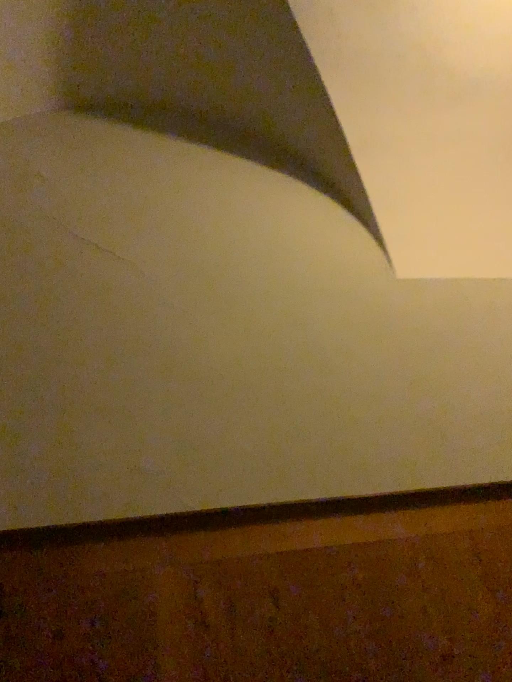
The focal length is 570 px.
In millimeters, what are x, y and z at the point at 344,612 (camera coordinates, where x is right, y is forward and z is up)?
(318, 2037, -995)

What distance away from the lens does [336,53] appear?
292cm

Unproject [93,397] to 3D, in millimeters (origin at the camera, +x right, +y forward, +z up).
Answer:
(-658, 2328, -257)

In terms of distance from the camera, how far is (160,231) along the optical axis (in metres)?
2.84

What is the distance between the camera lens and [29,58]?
290cm

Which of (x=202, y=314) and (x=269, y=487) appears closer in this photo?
(x=269, y=487)

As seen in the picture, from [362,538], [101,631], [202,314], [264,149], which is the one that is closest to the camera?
[101,631]

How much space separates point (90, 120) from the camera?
3.19m

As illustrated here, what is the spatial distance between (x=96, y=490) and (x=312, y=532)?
0.83 metres

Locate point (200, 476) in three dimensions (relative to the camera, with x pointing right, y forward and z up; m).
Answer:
(-0.21, 2.24, -0.56)

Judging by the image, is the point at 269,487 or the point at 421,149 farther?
the point at 421,149

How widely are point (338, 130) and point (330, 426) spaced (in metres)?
1.61

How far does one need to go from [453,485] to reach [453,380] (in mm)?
517

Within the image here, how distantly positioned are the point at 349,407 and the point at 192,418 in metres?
0.69

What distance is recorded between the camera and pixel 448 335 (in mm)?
2824

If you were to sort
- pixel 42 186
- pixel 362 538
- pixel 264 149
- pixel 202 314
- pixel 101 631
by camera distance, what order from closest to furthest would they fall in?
pixel 101 631, pixel 362 538, pixel 202 314, pixel 42 186, pixel 264 149

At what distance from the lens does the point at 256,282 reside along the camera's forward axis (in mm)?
2785

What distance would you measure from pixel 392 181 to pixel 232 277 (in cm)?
109

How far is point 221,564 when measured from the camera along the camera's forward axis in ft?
6.72

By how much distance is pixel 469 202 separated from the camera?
127 inches

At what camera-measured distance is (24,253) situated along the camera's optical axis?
8.62ft

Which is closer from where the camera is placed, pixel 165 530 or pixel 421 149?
pixel 165 530

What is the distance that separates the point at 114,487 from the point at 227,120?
7.14 ft
